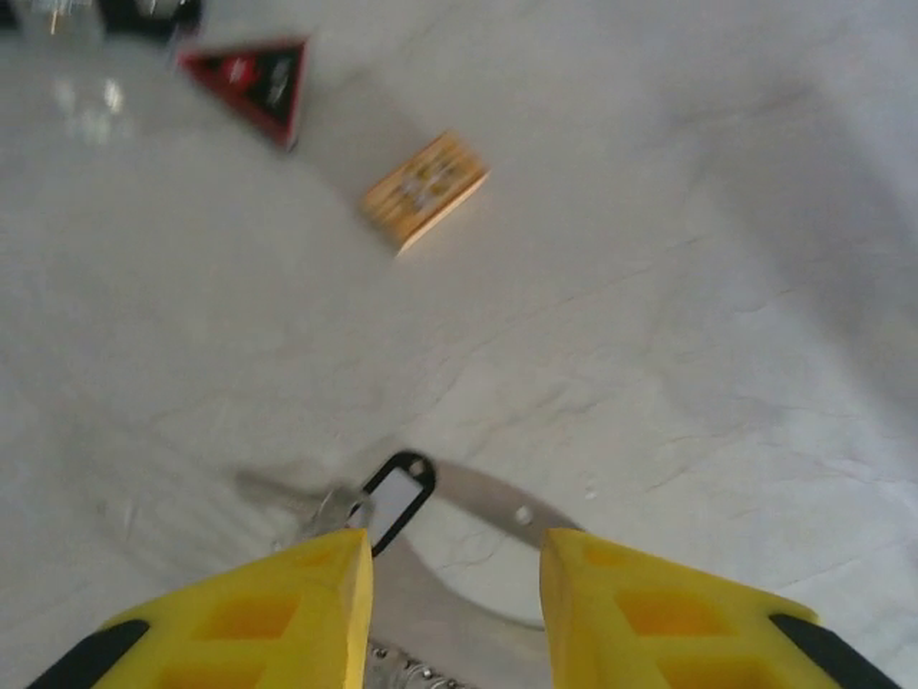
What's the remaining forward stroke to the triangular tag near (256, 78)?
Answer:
Around 20.6 centimeters to go.
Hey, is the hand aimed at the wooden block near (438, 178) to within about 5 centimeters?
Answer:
yep
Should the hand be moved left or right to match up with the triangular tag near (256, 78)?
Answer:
That's left.
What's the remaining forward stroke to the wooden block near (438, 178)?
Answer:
Close to 19.6 centimeters.
